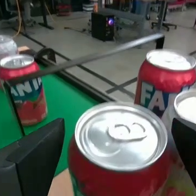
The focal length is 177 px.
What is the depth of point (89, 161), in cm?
8.4
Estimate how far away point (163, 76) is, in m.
0.18
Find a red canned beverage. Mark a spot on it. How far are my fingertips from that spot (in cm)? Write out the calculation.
Where the fingertips would meet: at (123, 126), depth ~ 10.9 cm
Red canned beverage: at (120, 149), depth ~ 8.7 cm
Ahead = object depth - fingertip depth = 8.7 - 10.9 = -2.2 cm
Right of the fingertips ~ -0.4 cm
Down from the fingertips ~ 0.8 cm
Total distance = sqrt(ahead**2 + right**2 + down**2) = sqrt((-2.2)**2 + (-0.4)**2 + 0.8**2) = 2.4 cm
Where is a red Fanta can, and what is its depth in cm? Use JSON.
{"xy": [164, 81], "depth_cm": 18.1}
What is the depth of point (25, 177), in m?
0.06
